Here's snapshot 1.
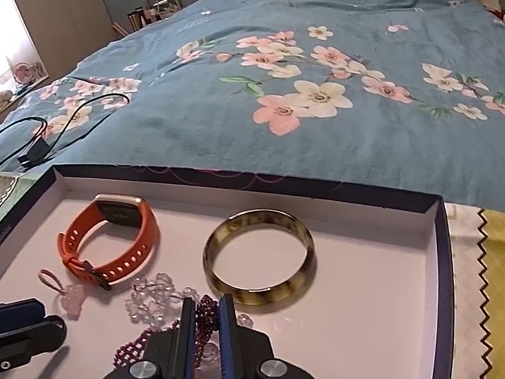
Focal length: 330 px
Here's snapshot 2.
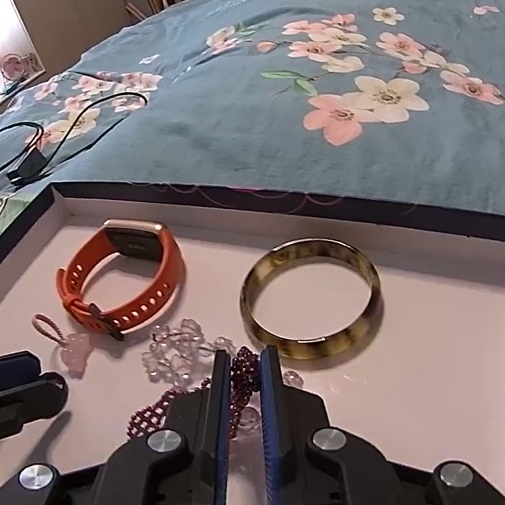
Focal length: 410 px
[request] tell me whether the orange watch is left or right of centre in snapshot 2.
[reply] left
